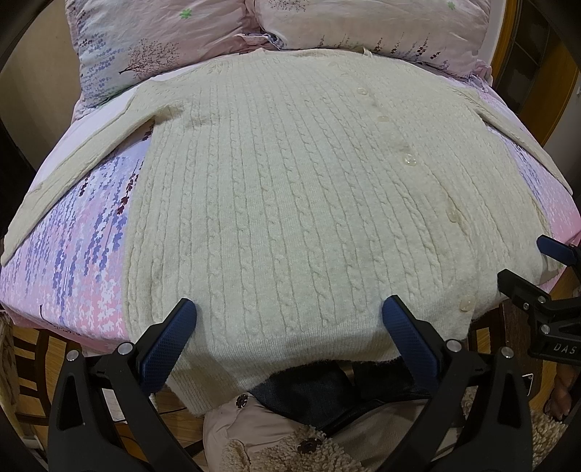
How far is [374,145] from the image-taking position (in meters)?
0.16

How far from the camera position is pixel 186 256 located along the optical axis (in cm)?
11.8

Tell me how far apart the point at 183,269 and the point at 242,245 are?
3.7 cm

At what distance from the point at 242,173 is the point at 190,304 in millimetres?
92

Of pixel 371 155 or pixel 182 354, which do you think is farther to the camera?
pixel 371 155

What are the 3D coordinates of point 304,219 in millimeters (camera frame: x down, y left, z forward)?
(-9, -8, 128)

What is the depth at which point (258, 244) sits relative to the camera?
121 mm

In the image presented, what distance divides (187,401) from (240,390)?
3.3cm

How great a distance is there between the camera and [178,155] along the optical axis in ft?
0.53

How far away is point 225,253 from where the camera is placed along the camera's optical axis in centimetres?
11.9

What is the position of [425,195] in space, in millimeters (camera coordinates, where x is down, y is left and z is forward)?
(-28, -95, 133)

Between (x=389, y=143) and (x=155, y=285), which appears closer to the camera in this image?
(x=155, y=285)

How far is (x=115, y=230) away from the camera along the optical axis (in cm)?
13.6

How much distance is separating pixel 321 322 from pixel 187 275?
0.07 m

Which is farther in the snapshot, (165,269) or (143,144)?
(143,144)

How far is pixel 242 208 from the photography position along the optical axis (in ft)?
0.43

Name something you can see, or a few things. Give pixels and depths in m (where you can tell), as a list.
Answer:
- bed [90, 232]
- cardigan [290, 203]: 0.133 m

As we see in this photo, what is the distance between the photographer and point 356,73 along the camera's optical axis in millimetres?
247
